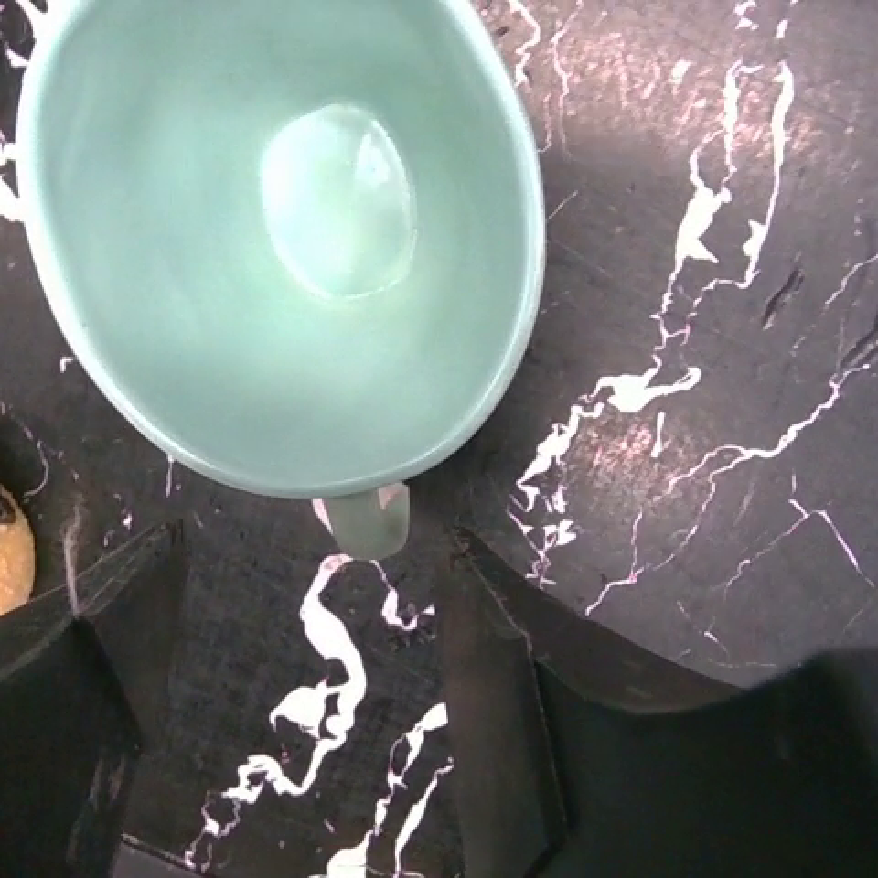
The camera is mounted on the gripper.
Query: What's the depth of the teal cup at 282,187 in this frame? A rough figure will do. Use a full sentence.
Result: Seen from the camera, the teal cup at 282,187 lies at a depth of 17 centimetres.
